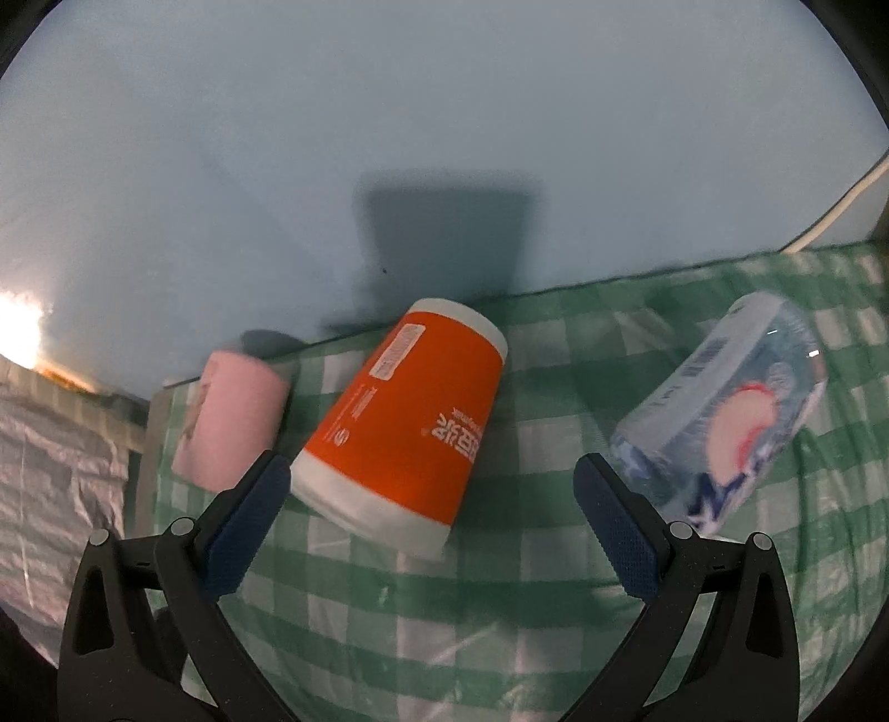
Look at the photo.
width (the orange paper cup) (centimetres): 6.6
